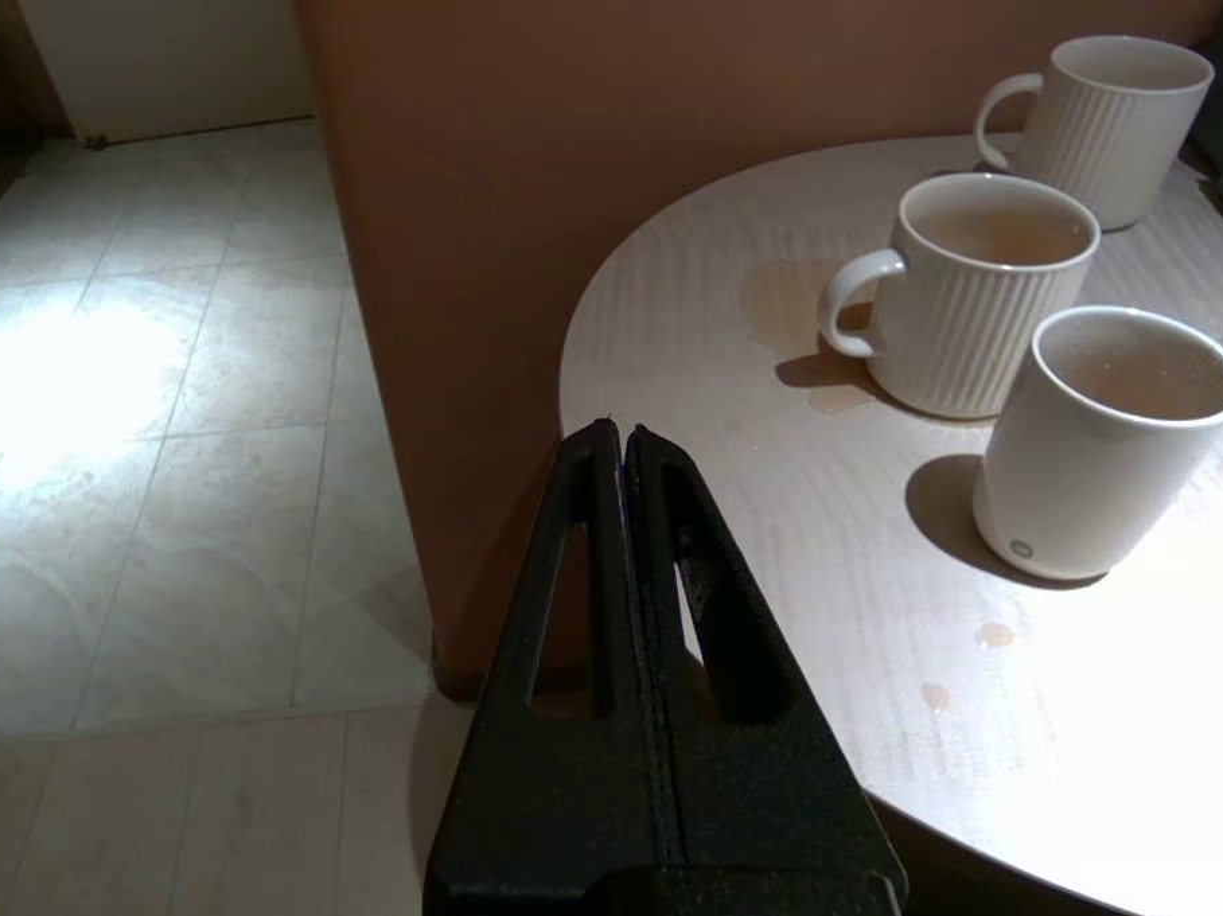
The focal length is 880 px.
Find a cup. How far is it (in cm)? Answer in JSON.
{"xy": [1105, 443], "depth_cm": 32.4}
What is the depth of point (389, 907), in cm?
98.3
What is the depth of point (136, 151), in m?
2.296
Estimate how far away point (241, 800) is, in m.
1.072
